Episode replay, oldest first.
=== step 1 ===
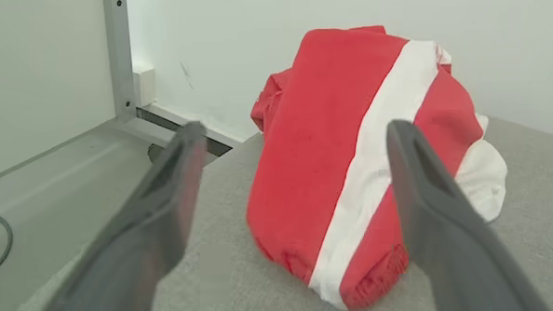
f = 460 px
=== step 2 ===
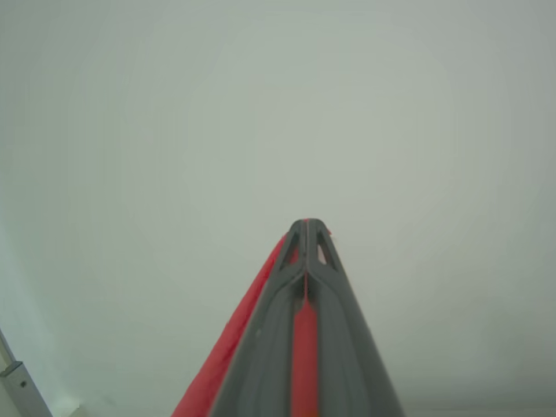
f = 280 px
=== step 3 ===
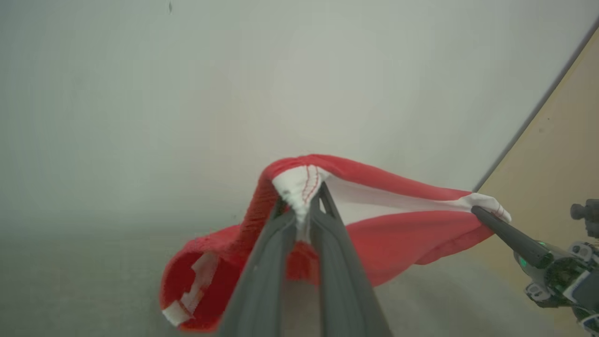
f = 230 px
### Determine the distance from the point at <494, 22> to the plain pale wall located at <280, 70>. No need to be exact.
537 millimetres

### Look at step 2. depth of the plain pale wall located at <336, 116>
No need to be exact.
451 millimetres

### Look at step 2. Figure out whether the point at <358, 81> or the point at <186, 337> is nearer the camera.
the point at <358, 81>

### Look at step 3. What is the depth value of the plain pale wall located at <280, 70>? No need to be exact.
374 millimetres

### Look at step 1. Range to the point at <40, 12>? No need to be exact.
746 millimetres

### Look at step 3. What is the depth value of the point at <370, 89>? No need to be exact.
488 millimetres

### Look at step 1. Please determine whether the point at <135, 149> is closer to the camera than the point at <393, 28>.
nope

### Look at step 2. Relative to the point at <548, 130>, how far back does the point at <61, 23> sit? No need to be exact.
149 millimetres

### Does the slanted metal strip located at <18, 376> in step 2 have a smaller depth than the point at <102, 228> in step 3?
nope

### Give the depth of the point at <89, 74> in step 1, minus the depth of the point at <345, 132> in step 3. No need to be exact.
350 millimetres

